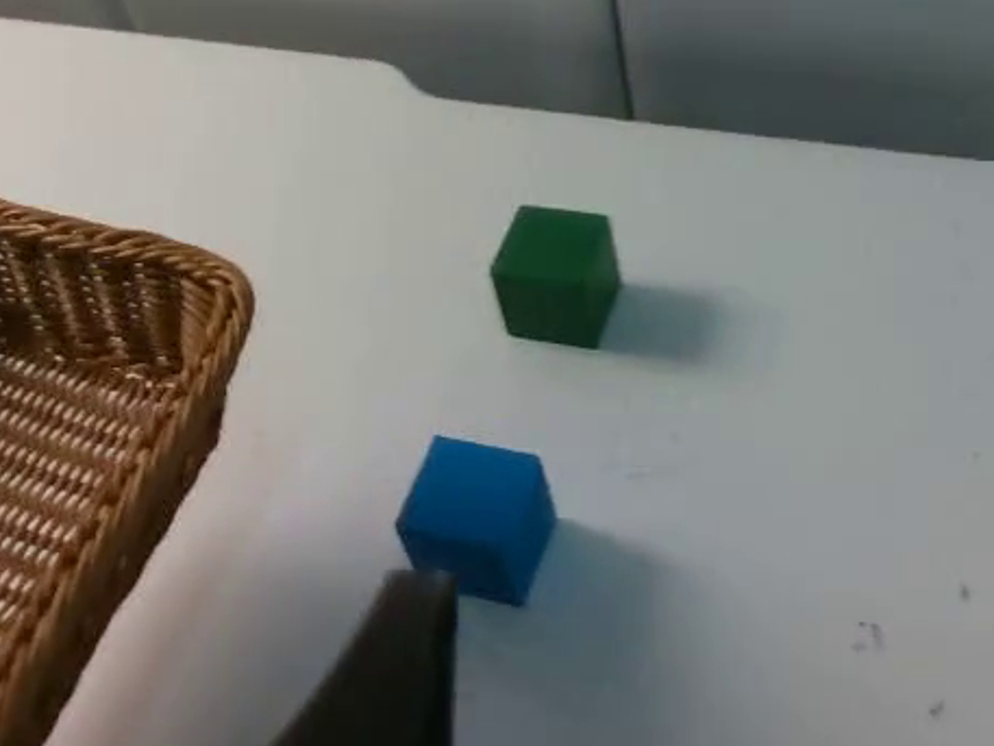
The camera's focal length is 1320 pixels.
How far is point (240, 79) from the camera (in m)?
0.897
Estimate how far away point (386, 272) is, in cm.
74.2
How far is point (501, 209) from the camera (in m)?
0.761
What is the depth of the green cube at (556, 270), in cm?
67.5
